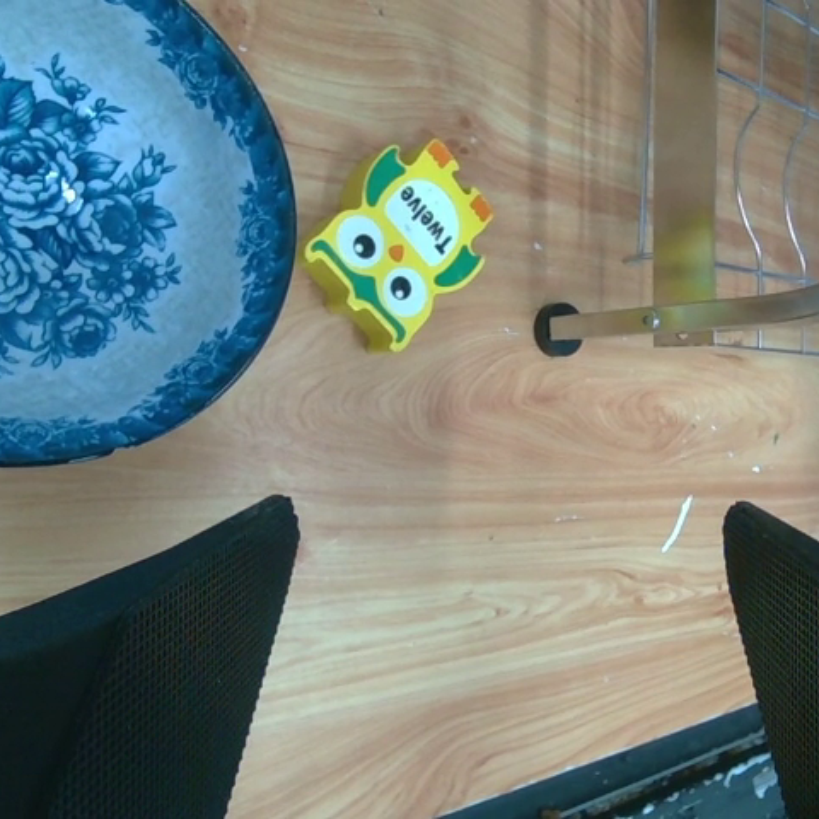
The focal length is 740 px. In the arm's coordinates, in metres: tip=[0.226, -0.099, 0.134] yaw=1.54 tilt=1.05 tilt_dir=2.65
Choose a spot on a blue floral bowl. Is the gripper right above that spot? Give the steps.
Blue floral bowl: pixel (36, 203)
Where the gripper would land: (280, 472)
Gap right in the image: about -0.074 m
Gap up in the image: about 0.074 m
Image right, in the arm's axes = (cos(yaw), sin(yaw)) = (cos(1.54), sin(1.54)) = (0.031, 1.000)
Image up, in the arm's axes = (-sin(yaw), cos(yaw)) = (-1.000, 0.031)
Move = gap right * image right + gap up * image up = -0.074 * (0.031, 1.000) + 0.074 * (-1.000, 0.031) = (-0.076, -0.072) m
Goal = tip + move = (0.226, -0.099) + (-0.076, -0.072) = (0.150, -0.171) m
Length of the move = sqrt((-0.076)^2 + (-0.072)^2) = 0.105 m
Lined up (within 0.02 m)? 0.105 >= 0.02, so no
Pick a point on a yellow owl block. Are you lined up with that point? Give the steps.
Yellow owl block: pixel (393, 256)
Where the gripper would land: (280, 472)
Gap right in the image: about 0.030 m
Gap up in the image: about 0.074 m
Image right, in the arm's axes = (cos(yaw), sin(yaw)) = (cos(1.54), sin(1.54)) = (0.031, 1.000)
Image up, in the arm's axes = (-sin(yaw), cos(yaw)) = (-1.000, 0.031)
Move = gap right * image right + gap up * image up = 0.030 * (0.031, 1.000) + 0.074 * (-1.000, 0.031) = (-0.073, 0.032) m
Goal = tip + move = (0.226, -0.099) + (-0.073, 0.032) = (0.153, -0.067) m
Length of the move = sqrt((-0.073)^2 + 0.032^2) = 0.080 m
Lined up (within 0.02 m)? 0.080 >= 0.02, so no
